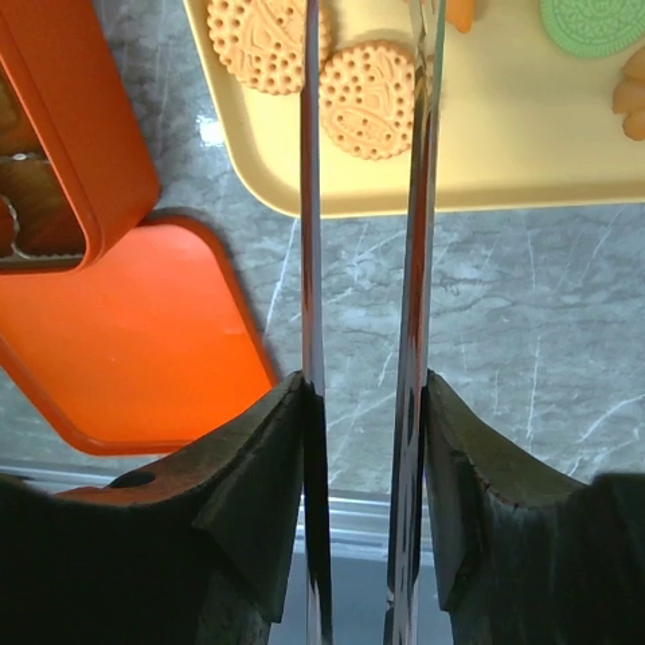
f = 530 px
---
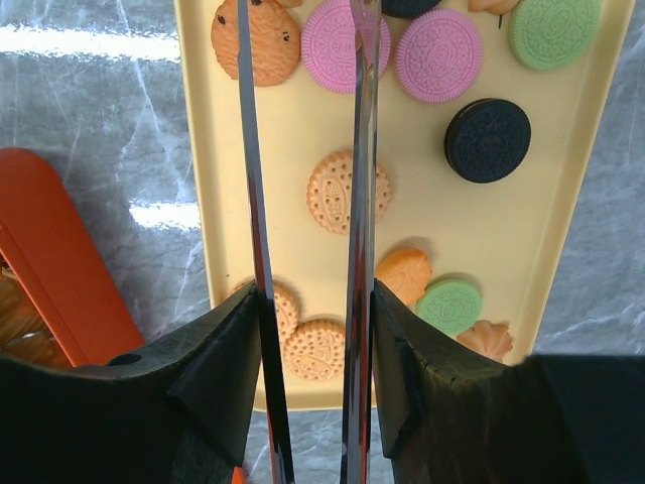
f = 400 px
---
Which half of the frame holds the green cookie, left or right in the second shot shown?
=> right
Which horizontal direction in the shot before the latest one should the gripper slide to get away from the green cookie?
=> left
